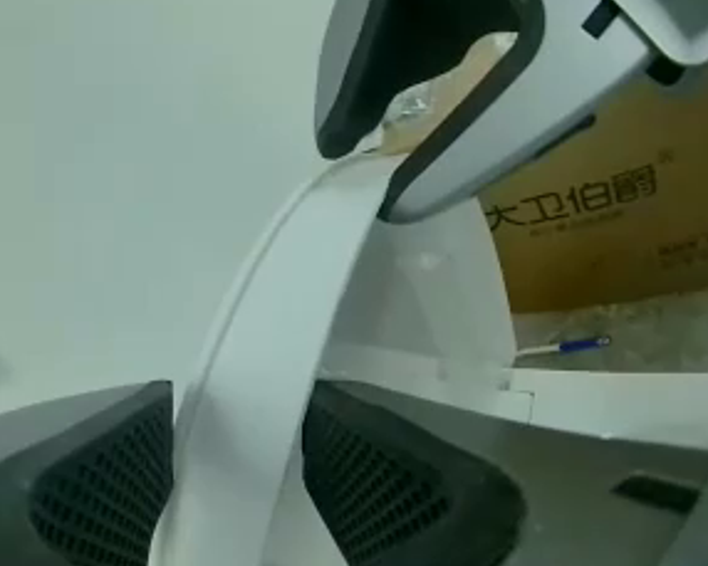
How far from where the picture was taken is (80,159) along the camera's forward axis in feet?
1.205

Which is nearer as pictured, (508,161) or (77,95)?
(508,161)

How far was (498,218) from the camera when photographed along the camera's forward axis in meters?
0.794

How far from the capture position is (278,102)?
2.198 ft

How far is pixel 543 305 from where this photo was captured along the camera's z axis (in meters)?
1.033

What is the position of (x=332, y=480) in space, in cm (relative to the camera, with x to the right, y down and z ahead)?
(-0.3, 5.0, 9.3)

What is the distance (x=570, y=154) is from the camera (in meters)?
0.621

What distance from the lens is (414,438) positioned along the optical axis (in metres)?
0.072

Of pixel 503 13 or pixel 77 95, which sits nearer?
pixel 503 13

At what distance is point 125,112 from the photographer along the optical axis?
41.6cm

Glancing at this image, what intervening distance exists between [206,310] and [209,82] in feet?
1.263

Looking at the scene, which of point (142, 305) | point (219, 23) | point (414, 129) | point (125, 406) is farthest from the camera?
point (414, 129)

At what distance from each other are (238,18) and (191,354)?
64.9 centimetres

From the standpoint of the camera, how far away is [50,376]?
336 millimetres

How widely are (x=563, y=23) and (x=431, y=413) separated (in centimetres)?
10.2

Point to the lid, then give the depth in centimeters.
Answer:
[273, 312], 10.2 centimeters

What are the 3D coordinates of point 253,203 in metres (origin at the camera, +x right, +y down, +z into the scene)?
(-0.163, -0.130, 0.598)

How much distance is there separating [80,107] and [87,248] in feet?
0.646
